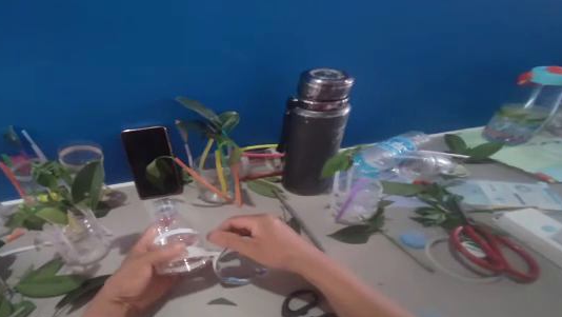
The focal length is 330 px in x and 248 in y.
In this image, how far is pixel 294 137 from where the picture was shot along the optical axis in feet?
1.770

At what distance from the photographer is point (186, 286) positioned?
1.317 ft

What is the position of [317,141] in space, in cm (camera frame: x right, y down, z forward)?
(5.0, -3.2, 52.4)

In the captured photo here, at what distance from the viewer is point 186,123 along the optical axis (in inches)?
19.48

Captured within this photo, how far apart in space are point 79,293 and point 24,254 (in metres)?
0.139

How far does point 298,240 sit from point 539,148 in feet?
2.154

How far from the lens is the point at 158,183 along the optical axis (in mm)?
516

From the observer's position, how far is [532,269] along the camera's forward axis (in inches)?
19.94

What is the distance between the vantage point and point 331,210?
55.4 cm

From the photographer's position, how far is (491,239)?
53.5cm

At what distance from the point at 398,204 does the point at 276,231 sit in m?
0.295

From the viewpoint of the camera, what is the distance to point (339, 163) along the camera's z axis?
0.500 meters

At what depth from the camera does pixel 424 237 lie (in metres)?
0.534

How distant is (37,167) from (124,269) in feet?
0.708

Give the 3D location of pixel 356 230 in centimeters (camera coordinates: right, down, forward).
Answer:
(10.8, 14.5, 52.7)

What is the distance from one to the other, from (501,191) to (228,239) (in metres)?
0.515

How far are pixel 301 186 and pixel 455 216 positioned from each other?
0.235m

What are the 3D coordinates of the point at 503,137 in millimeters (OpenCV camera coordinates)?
(445, -52, 815)
